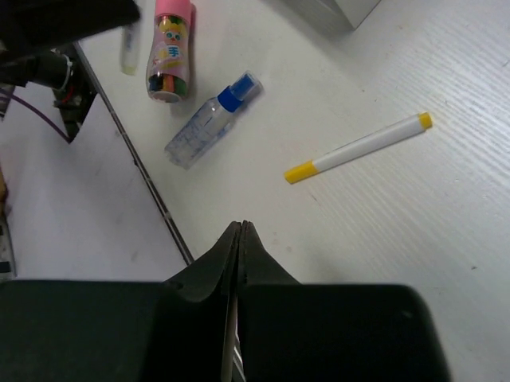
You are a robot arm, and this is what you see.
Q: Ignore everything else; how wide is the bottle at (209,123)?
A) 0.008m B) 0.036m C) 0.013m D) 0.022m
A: B) 0.036m
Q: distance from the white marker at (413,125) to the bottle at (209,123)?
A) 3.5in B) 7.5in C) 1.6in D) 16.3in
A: B) 7.5in
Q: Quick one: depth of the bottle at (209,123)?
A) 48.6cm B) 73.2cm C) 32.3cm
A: C) 32.3cm
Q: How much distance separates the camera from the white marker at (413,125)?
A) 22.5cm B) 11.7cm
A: A) 22.5cm
